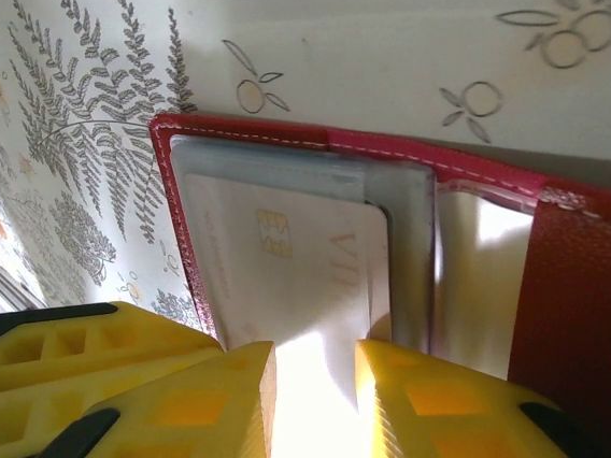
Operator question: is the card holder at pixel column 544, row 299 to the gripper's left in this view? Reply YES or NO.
NO

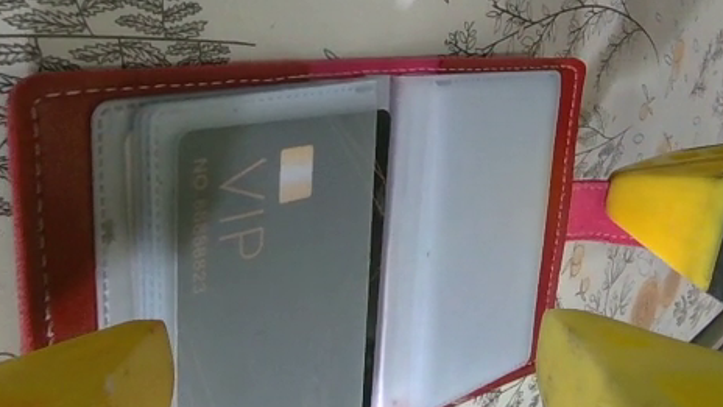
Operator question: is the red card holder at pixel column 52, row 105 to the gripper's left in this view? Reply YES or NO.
YES

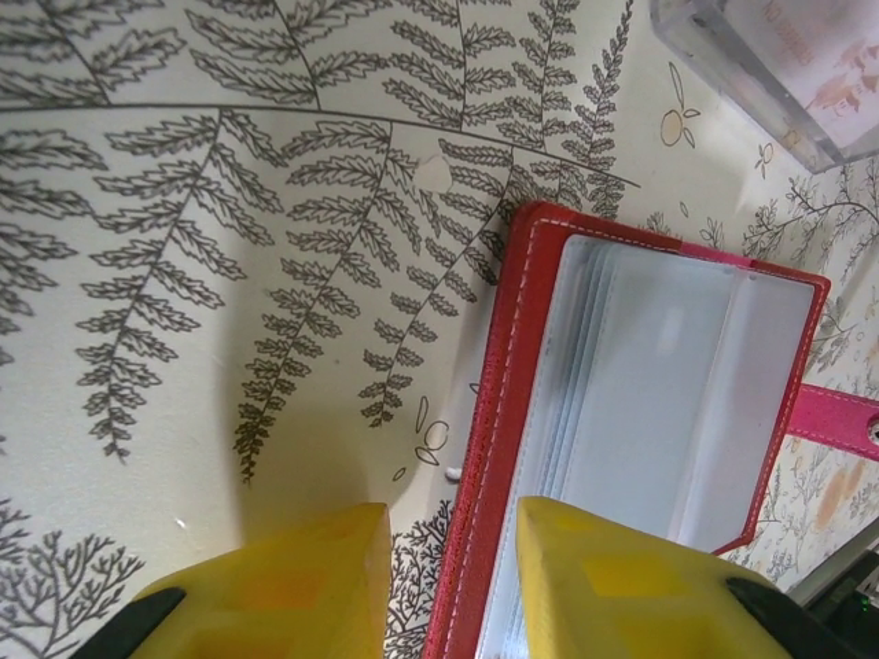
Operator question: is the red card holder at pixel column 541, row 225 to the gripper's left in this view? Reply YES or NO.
NO

